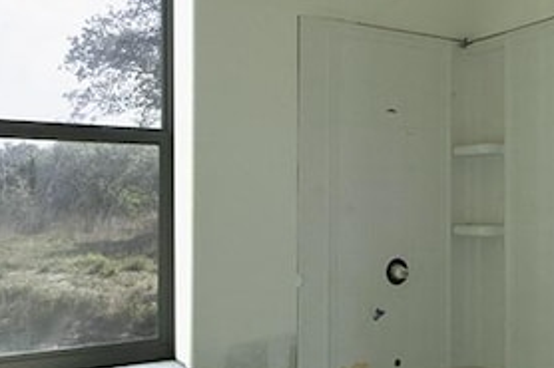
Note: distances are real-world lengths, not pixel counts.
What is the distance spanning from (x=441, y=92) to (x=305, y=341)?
45.1 inches

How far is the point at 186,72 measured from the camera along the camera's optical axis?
2256mm

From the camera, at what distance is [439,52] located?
2.64 meters

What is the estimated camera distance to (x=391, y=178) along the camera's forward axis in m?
2.53

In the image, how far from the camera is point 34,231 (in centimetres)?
216

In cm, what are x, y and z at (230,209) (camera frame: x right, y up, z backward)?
(-15, -9, -224)

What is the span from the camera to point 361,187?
2474mm

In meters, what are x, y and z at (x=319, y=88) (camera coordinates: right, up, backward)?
(0.16, 0.35, -2.40)

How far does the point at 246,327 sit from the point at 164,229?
0.44 m

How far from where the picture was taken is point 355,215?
246cm

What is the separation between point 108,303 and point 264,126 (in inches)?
31.4

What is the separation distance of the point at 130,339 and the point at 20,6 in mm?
1140

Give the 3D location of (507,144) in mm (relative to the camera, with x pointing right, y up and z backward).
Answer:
(907, 156, -2485)

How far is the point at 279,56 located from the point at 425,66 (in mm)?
648

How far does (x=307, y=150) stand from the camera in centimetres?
238

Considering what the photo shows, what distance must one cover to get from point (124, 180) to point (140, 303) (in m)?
0.43

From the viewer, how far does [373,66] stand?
8.20 ft

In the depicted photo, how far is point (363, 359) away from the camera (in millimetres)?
2445

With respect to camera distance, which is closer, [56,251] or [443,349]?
[56,251]
